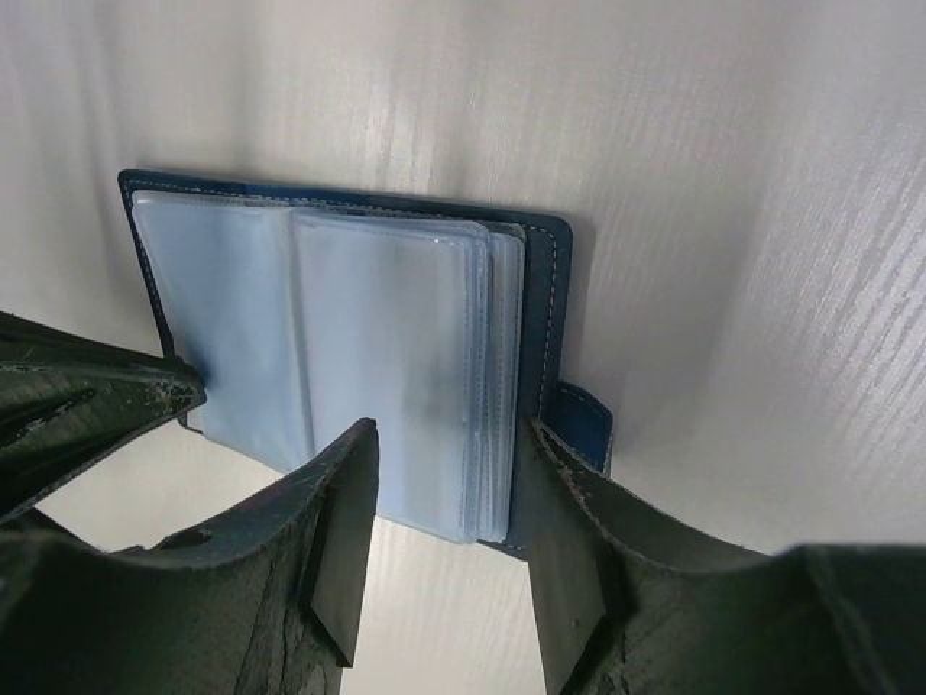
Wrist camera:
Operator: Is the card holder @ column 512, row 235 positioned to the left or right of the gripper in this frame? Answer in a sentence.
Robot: In the photo, the card holder @ column 512, row 235 is found to the right of the gripper.
